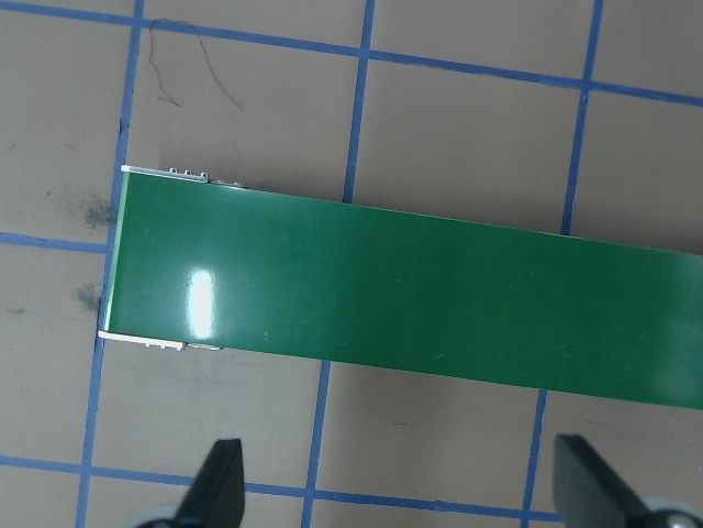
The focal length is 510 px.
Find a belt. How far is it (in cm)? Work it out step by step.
Location: (406, 290)
Edges: (402, 369), (422, 216)
Apparent size = sqrt((422 - 402)^2 + (369 - 216)^2) = 154 px
True size: about 14.5 cm
Distance = focal length * true size / apparent size = 510 * 14.5 / 154 = 48.0 cm
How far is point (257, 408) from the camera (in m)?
0.546
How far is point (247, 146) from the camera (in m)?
0.541
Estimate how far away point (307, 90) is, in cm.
54.3
